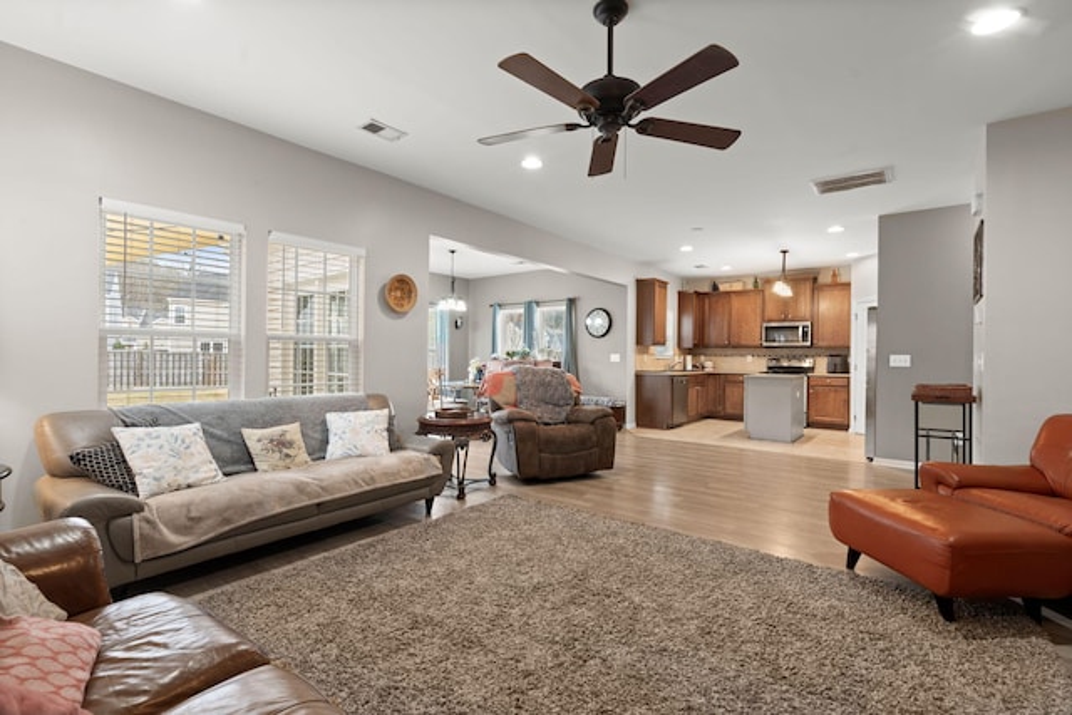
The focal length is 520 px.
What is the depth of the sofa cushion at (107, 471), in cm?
267.6
